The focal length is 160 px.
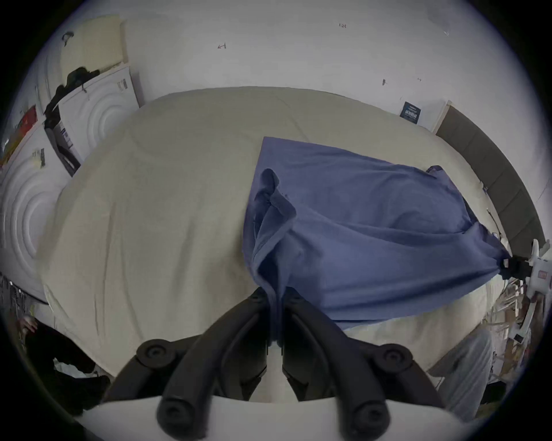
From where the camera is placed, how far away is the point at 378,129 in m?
0.437

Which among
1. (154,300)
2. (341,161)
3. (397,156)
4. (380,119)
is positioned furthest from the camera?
(380,119)

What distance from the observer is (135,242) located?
0.584 feet

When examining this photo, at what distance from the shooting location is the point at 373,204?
22.1 centimetres

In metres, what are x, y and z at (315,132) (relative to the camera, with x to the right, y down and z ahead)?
(0.094, -0.212, 0.346)

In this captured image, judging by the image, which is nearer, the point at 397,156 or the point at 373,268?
the point at 373,268

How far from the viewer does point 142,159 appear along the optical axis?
276 millimetres

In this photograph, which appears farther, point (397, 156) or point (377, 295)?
point (397, 156)

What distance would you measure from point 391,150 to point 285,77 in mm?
757

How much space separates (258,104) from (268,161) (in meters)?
0.355

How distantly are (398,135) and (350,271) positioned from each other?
616 millimetres

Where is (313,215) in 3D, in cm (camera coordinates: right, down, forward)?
(4.5, -0.7, 19.7)

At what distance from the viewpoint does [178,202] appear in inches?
8.49

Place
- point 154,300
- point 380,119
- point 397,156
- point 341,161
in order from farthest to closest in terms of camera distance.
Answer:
point 380,119 > point 397,156 > point 341,161 > point 154,300

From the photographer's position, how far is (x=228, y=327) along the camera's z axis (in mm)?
60

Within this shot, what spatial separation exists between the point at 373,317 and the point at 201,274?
0.198 meters

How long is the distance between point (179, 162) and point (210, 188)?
0.366 feet

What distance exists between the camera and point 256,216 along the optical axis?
0.659 ft

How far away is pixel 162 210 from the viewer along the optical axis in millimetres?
207

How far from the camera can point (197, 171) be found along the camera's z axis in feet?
0.822

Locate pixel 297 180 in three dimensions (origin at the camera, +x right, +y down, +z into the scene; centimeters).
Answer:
(3.2, -6.1, 23.7)

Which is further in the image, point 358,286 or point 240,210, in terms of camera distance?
point 240,210

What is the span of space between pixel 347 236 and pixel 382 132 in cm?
48.8
